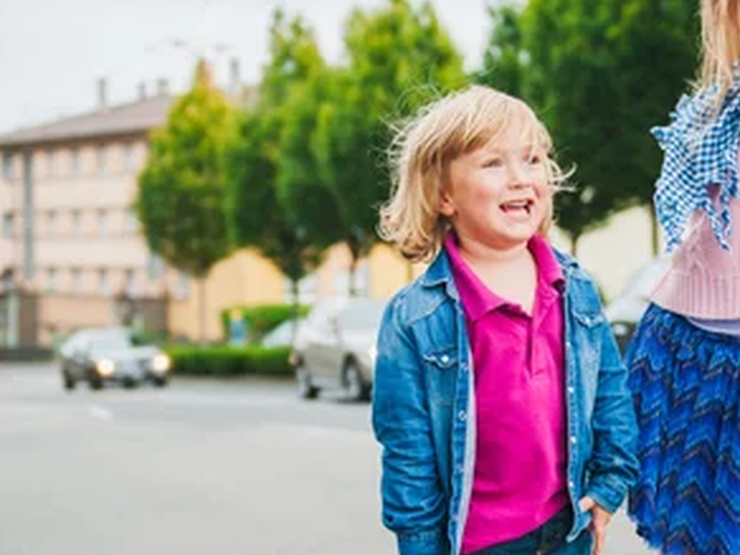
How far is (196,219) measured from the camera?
2269 inches

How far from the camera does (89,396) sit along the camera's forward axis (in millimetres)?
32584

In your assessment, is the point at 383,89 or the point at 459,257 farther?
the point at 383,89

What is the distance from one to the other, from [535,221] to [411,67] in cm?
3997

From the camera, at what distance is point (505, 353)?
333 centimetres

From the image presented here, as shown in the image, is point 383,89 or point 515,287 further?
point 383,89

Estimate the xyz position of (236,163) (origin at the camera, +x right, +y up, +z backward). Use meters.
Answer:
(-3.73, 3.20, -49.38)

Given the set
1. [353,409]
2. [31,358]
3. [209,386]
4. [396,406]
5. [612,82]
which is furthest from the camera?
[31,358]

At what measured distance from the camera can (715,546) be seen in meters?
3.40

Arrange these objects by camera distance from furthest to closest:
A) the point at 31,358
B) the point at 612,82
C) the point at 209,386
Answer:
the point at 31,358 > the point at 209,386 > the point at 612,82

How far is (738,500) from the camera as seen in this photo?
3.38m

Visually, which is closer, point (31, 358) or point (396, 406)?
point (396, 406)

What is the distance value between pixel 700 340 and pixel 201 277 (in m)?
56.0

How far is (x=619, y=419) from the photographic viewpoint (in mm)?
3389

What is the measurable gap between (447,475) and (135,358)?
38414 mm

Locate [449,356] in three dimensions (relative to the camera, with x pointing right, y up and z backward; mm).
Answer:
(152, -150, -3292)

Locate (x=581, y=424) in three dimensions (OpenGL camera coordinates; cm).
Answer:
(41, -28, -332)

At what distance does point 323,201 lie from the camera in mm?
44638

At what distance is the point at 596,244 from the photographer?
57.7m

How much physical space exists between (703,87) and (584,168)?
1073 inches

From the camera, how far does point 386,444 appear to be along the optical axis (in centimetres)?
329

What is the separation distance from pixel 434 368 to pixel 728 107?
834 mm

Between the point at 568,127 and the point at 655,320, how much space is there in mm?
26964
